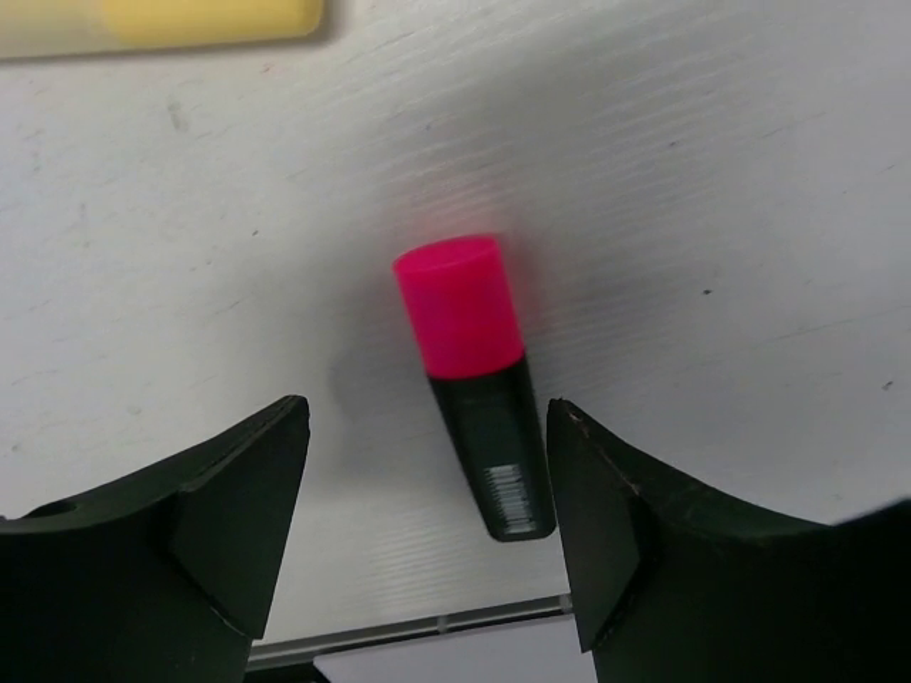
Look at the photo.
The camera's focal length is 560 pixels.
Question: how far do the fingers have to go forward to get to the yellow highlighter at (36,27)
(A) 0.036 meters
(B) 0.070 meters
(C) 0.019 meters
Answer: A

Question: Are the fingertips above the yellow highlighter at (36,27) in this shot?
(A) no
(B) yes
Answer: A

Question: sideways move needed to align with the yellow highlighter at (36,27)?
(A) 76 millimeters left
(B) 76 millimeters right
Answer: A

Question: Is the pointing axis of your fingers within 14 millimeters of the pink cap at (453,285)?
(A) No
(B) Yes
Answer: A

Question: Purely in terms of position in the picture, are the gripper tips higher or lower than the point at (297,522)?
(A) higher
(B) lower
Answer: A

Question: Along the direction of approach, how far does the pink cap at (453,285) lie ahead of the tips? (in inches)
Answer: 0.6 inches.

